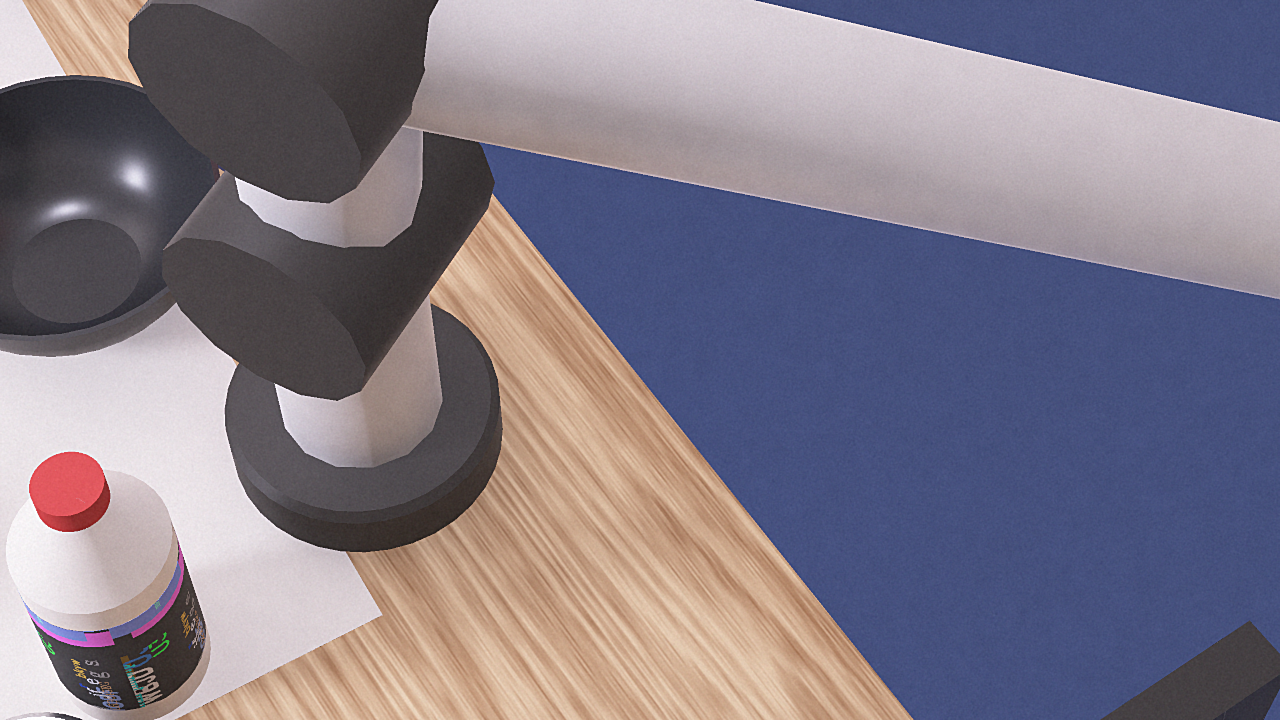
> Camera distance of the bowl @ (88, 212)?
1.21 m.
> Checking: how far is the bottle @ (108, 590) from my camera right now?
0.97 m.
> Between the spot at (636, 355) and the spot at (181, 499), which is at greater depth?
The spot at (636, 355).
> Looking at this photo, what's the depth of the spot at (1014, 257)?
2.31 m.
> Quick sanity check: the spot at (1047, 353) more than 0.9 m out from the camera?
Yes.
